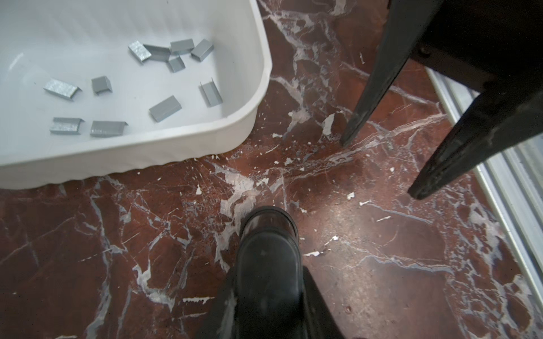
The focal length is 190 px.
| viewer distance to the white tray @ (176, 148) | 5 inches |
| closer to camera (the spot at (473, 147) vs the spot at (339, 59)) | The spot at (473, 147) |
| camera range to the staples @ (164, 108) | 7 inches |
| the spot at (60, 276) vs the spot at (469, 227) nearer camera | The spot at (60, 276) |
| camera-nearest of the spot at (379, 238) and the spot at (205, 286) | The spot at (205, 286) |
